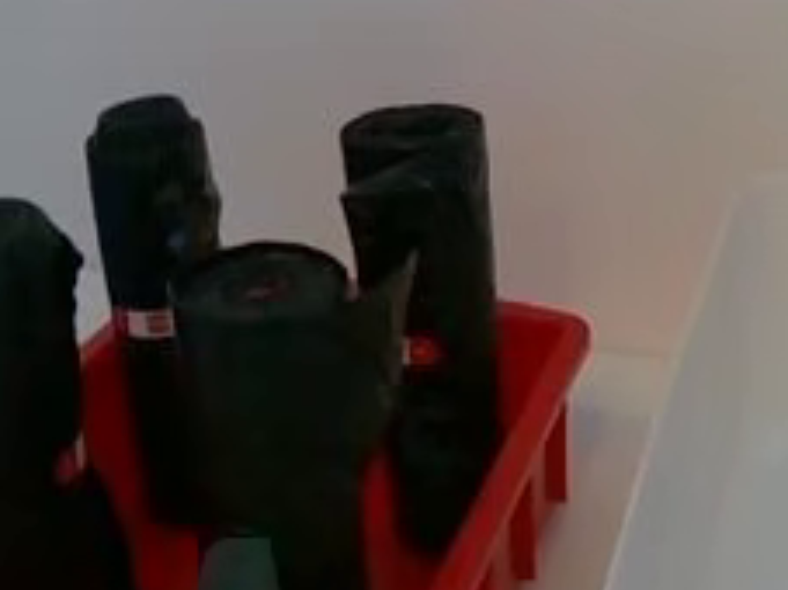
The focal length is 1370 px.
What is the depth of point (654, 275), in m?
0.609
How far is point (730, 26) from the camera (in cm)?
55.4
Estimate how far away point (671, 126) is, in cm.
57.8
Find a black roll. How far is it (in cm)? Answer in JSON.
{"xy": [418, 178], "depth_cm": 42.6}
